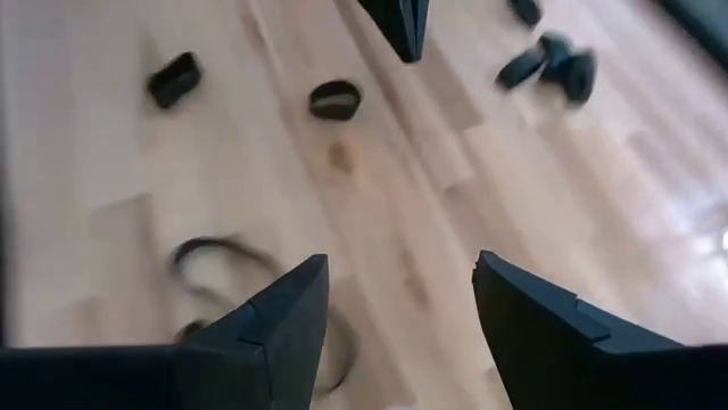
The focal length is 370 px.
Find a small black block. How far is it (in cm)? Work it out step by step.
Pixel: (173, 81)
Edge pixels: (153, 97), (197, 65)
Size in pixels = sqrt((197 - 153)^2 + (97 - 65)^2) = 54 px
Actual size ≈ 4.8 cm
Depth = focal length * actual size / size in pixels = 370 * 4.8 / 54 = 32.9 cm
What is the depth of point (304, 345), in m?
0.078
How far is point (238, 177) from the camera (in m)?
0.306
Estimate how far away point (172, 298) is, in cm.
26.1
